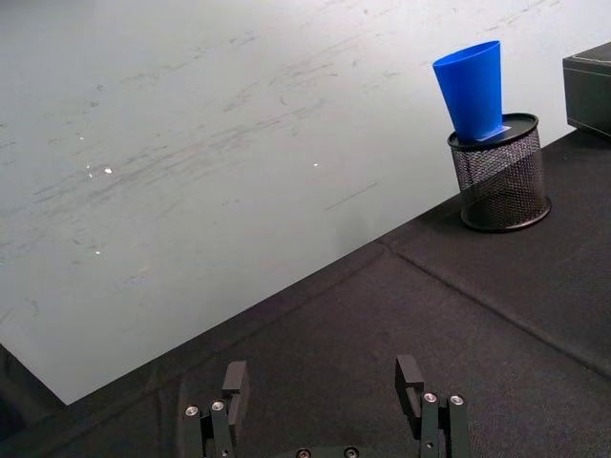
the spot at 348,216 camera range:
74.5 centimeters
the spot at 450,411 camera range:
13.4 centimeters
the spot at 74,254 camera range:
61.5 centimeters
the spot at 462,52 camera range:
38.8 centimeters
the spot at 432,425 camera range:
13.3 centimeters
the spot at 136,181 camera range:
61.0 centimeters
